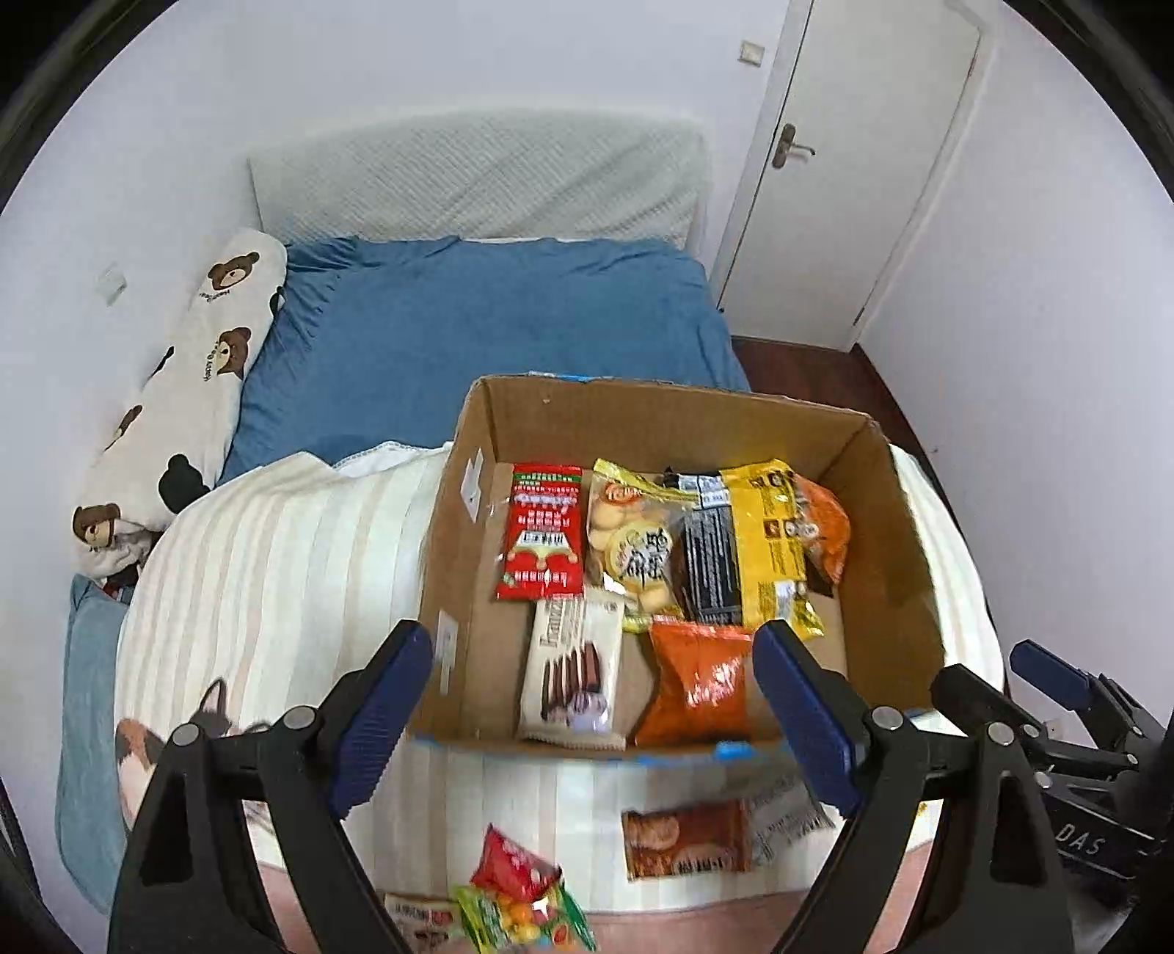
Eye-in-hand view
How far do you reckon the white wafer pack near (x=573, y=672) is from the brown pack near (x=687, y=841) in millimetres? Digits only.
160
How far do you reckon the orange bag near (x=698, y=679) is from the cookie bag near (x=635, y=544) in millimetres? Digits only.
105
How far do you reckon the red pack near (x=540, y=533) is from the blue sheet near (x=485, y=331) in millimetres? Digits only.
826
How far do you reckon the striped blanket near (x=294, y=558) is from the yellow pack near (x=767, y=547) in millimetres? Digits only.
380
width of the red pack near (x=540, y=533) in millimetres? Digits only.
57
